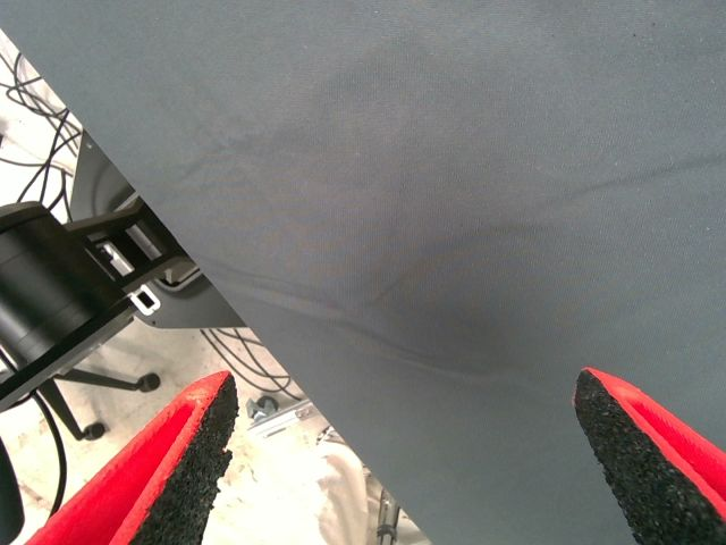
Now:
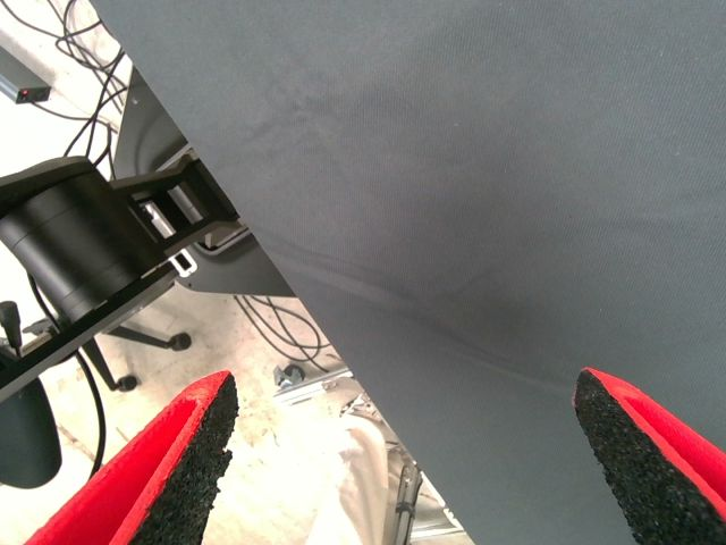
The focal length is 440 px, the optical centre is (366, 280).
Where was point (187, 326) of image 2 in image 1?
[155, 366]
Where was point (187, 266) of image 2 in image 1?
[150, 303]
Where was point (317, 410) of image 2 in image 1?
[292, 440]
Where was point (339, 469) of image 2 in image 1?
[317, 497]
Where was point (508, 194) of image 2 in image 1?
[409, 210]
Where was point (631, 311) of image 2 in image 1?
[525, 303]
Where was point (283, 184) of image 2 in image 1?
[216, 214]
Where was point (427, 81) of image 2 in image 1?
[329, 119]
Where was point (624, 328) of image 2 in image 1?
[522, 319]
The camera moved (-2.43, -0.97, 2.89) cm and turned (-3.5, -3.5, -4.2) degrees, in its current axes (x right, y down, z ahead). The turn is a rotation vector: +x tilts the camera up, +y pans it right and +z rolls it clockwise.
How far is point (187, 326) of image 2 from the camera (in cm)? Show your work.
In image 1: (155, 366)
Lens distortion: small
Without the rotation = (155, 366) rotated by (3.5, 3.5, 4.2) degrees = (184, 322)
Disparity in y = 322 - 326 = -4 px, too small to triangulate
Estimated depth ~ 152.3 cm
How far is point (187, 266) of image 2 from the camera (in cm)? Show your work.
In image 1: (150, 303)
Lens distortion: small
Without the rotation = (150, 303) rotated by (3.5, 3.5, 4.2) degrees = (182, 261)
Disparity in x = 182 - 187 = -5 px, too small to triangulate
Estimated depth ~ 96.9 cm
